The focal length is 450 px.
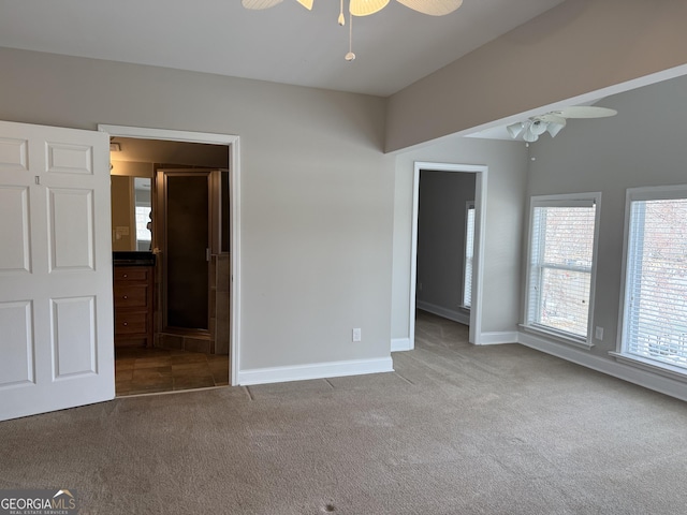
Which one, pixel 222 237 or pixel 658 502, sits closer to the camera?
pixel 658 502

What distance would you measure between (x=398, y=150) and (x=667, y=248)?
242 cm

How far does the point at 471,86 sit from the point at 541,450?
92.6 inches

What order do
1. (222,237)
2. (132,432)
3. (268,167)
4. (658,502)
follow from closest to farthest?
(658,502) < (132,432) < (268,167) < (222,237)

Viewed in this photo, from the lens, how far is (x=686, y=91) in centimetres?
366

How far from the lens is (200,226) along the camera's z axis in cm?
504

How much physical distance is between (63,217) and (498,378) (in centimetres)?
375

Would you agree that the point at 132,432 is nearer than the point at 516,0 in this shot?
No

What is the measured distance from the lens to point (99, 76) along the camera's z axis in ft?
10.8

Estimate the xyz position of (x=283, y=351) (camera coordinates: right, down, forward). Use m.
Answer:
(-0.52, 0.82, 3.92)

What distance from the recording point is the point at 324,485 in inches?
93.0

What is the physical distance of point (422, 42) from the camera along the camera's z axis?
112 inches

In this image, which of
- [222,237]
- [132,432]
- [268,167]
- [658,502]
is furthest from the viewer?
[222,237]

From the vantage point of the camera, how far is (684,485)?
7.98ft

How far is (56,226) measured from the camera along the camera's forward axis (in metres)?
3.10

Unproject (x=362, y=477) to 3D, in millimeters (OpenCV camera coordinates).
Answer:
(101, 1189, 2434)

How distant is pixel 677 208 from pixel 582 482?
8.33 feet

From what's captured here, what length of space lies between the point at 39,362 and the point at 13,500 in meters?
1.13

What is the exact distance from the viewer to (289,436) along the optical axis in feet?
9.50

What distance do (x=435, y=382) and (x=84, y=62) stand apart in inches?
147

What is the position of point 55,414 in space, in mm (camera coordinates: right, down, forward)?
(-1991, 1086, 3119)

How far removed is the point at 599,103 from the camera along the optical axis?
4.45 meters

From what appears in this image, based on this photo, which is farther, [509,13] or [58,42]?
[58,42]
